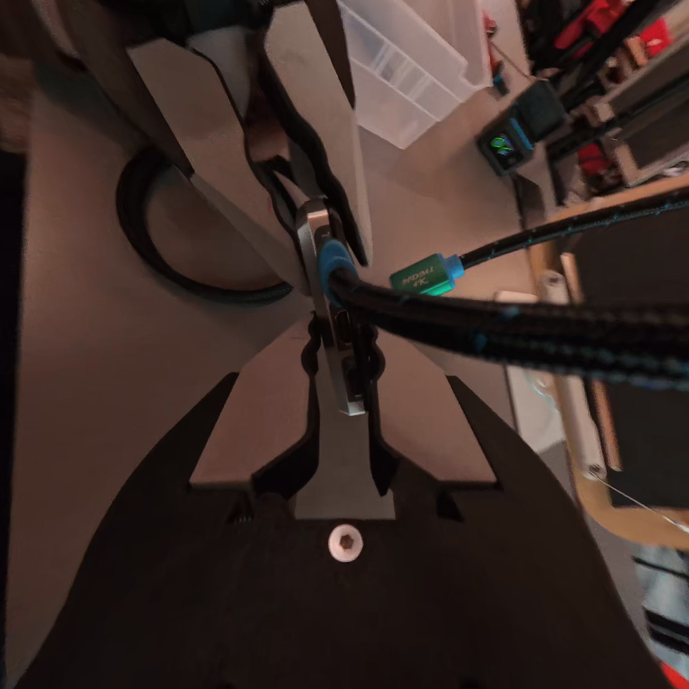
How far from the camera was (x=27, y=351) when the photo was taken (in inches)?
5.81

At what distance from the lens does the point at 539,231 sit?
17.1 cm

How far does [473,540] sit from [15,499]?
0.20m

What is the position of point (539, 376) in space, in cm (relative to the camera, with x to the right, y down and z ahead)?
(27.8, 4.5, 41.3)

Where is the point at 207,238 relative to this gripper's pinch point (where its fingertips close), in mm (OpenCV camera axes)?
(-97, -62, 53)

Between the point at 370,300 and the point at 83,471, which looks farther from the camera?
the point at 83,471

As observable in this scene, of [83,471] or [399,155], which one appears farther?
[399,155]

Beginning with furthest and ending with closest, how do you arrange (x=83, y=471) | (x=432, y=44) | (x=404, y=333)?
(x=432, y=44) > (x=83, y=471) > (x=404, y=333)

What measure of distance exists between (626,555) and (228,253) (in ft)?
2.53

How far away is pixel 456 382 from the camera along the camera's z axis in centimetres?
9.3

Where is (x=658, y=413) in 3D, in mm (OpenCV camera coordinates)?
(287, 63, 264)

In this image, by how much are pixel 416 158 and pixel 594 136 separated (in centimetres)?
56.8

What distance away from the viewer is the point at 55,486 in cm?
14.5

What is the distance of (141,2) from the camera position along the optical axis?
9.6 cm

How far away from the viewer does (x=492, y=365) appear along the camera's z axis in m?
0.38

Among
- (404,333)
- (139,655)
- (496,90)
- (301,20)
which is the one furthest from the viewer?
(496,90)

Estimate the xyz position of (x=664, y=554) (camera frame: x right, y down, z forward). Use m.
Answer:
(3.030, 1.992, 2.741)

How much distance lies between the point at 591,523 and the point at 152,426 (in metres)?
0.61

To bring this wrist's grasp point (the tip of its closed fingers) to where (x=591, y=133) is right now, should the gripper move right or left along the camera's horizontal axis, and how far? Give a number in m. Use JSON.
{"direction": "right", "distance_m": 0.538}

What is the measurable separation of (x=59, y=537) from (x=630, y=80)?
3.608 feet

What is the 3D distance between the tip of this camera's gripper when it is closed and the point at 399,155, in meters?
0.29

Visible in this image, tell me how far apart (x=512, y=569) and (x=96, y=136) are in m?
0.28

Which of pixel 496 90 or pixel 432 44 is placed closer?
pixel 432 44

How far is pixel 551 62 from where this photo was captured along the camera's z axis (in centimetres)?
184.2

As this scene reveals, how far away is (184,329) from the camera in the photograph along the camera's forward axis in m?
0.19

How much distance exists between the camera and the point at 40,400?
0.15m

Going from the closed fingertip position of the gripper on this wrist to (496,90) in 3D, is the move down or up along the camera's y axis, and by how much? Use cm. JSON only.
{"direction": "up", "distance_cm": 45.2}
